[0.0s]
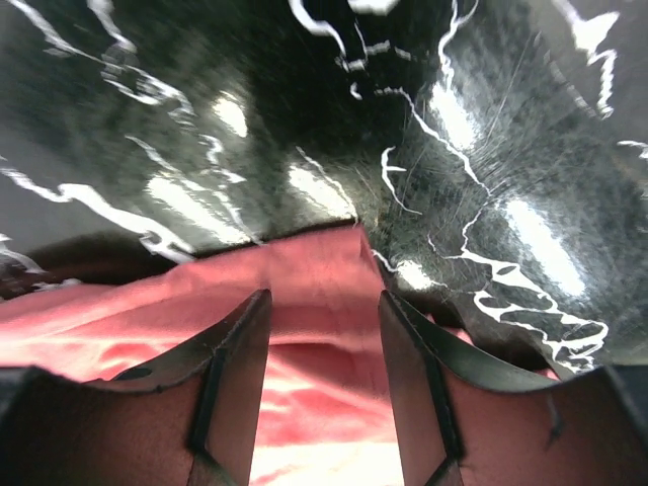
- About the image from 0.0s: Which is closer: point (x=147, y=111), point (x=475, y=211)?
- Point (x=147, y=111)
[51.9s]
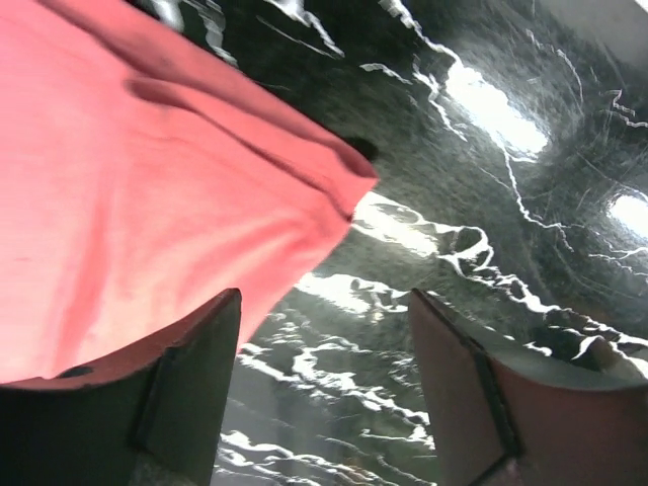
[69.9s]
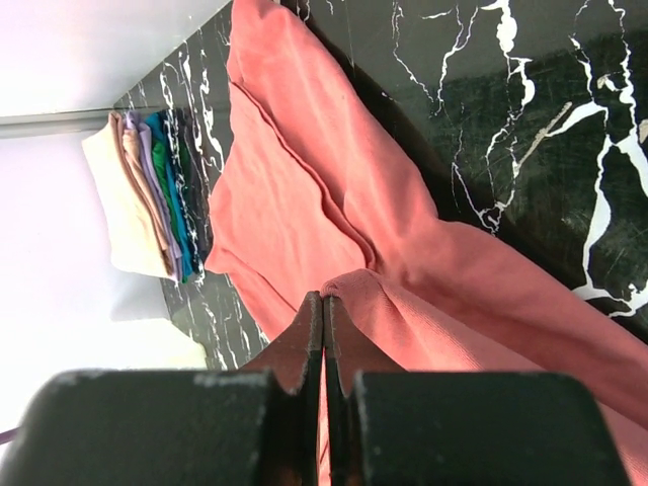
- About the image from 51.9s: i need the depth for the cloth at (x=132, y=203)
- 20.9cm
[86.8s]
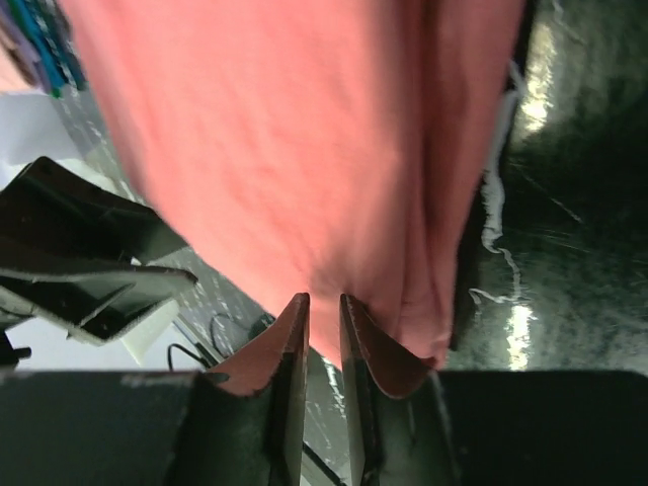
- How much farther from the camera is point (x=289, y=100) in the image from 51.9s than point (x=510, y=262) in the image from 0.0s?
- 2.2cm
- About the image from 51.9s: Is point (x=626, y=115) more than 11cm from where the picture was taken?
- Yes
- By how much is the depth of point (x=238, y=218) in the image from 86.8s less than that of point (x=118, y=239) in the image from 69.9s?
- 43.3cm
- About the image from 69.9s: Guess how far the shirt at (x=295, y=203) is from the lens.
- 29.1cm
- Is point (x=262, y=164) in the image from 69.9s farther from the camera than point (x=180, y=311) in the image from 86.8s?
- No
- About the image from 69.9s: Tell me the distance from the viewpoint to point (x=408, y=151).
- 22.2cm
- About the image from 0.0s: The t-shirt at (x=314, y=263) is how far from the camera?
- 14.4cm
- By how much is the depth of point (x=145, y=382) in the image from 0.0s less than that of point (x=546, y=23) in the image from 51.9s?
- 7.5cm
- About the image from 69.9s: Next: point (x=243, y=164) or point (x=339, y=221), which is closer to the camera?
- Point (x=339, y=221)
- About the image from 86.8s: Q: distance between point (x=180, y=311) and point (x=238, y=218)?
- 62.7cm
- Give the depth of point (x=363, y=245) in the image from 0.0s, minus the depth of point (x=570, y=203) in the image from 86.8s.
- 4.3cm
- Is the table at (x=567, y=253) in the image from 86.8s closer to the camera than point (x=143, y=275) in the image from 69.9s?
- Yes
